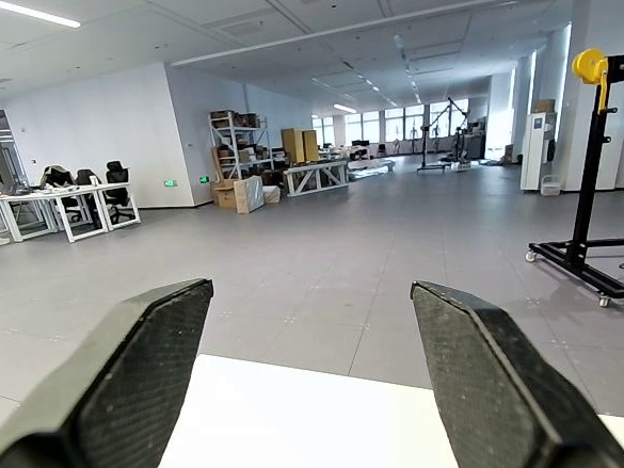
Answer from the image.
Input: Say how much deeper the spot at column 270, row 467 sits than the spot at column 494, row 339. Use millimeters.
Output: 259 mm
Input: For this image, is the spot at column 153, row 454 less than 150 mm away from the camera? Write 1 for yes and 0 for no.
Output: 1
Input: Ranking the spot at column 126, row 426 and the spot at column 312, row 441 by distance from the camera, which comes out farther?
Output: the spot at column 312, row 441
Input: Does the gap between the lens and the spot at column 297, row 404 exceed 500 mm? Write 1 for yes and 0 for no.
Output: 0
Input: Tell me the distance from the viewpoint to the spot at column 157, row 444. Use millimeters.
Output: 70 mm
